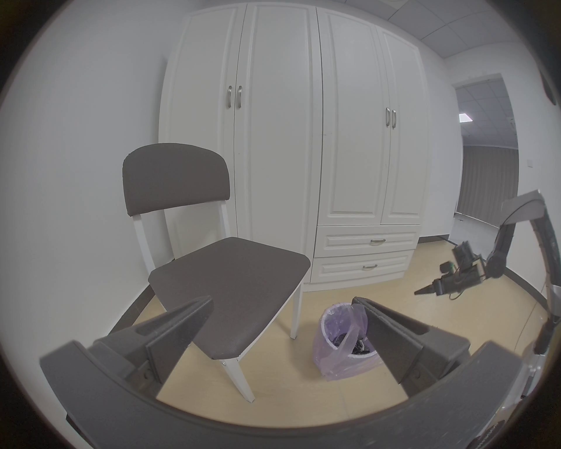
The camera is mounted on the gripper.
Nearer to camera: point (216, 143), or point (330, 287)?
point (216, 143)

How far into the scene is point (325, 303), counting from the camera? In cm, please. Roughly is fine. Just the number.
81

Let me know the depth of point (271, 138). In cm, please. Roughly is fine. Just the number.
61

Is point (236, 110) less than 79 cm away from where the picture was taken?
yes

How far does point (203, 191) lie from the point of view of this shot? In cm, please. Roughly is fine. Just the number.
50

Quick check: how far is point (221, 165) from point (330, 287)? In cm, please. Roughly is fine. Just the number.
92

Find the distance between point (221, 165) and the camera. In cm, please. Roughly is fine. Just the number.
56

